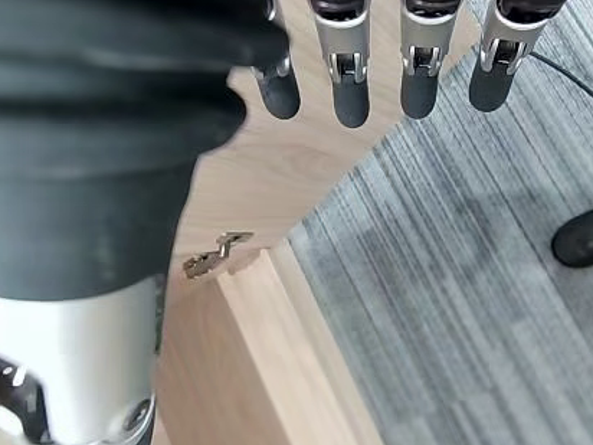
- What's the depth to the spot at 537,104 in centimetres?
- ~55.9 cm
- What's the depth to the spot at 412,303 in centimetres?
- ~65.1 cm
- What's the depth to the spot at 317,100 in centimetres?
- ~44.5 cm
